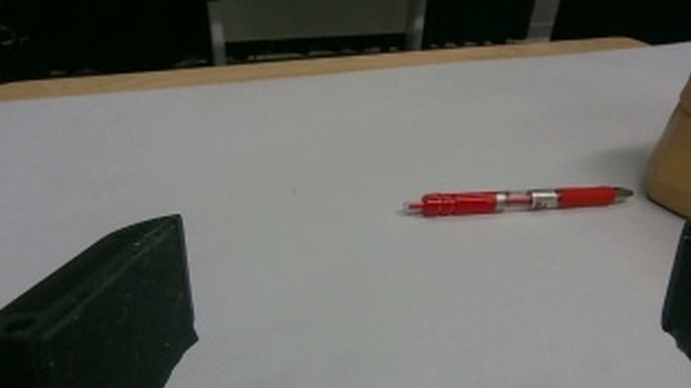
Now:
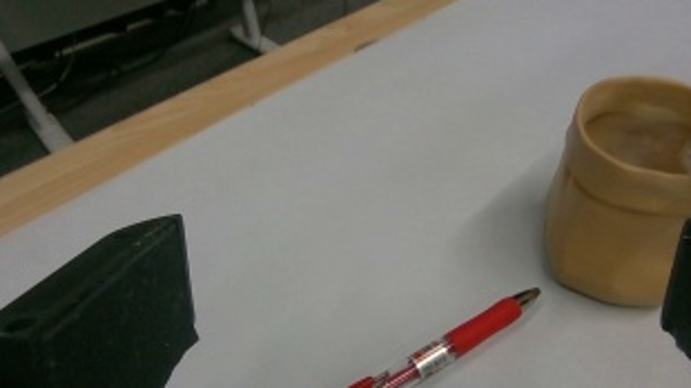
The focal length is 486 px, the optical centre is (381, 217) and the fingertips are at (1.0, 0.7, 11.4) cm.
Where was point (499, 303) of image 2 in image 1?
[599, 188]
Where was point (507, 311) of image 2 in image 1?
[604, 193]
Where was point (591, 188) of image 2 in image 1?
out of view
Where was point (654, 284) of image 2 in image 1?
out of view
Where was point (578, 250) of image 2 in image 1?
[670, 164]
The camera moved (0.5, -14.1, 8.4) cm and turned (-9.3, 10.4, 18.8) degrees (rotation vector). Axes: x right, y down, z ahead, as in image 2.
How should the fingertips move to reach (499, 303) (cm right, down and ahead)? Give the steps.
Same point in image 1: (599, 188)
Lens distortion: small
Corrected for the turn = (599, 188) rotated by (9.3, -10.4, -18.8) degrees = (474, 59)
Disparity in y = 59 - 303 = -244 px
Pixels from centre = 59 - 217 = -158 px
Depth = (focal length · move down - pixels from centre · move ahead) / disparity = (486 · (-14.1) - (-158) · 8.4) / (-244) = (-6852.6 - (-1327.2)) / (-244) = -5525.4 / (-244) = 22.6 cm
Right of the camera = (x - centre x) · depth / focal length = (499 - 381) · 22.6 / 486 = 5.5 cm
Down from the camera = (y - centre y) · depth / focal length = (303 - 217) · 22.6 / 486 = 4.0 cm
From the fingertips = (right, down, depth) - fingertips = (5.5, 4.0, 22.6) - (1.0, 0.7, 11.4) = (4.5, 3.3, 11.2) cm
Between the fingers? no
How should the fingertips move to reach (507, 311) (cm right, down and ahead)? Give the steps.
Same point in image 1: (604, 193)
Lens distortion: small
Corrected for the turn = (604, 193) rotated by (9.3, -10.4, -18.8) degrees = (480, 62)
Disparity in y = 62 - 311 = -249 px
Pixels from centre = 62 - 217 = -155 px
Depth = (focal length · move down - pixels from centre · move ahead) / disparity = (486 · (-14.1) - (-155) · 8.4) / (-249) = (-6852.6 - (-1302)) / (-249) = -5550.6 / (-249) = 22.3 cm
Right of the camera = (x - centre x) · depth / focal length = (507 - 381) · 22.3 / 486 = 5.8 cm
Down from the camera = (y - centre y) · depth / focal length = (311 - 217) · 22.3 / 486 = 4.3 cm
From the fingertips = (right, down, depth) - fingertips = (5.8, 4.3, 22.3) - (1.0, 0.7, 11.4) = (4.8, 3.6, 10.9) cm
Between the fingers? no
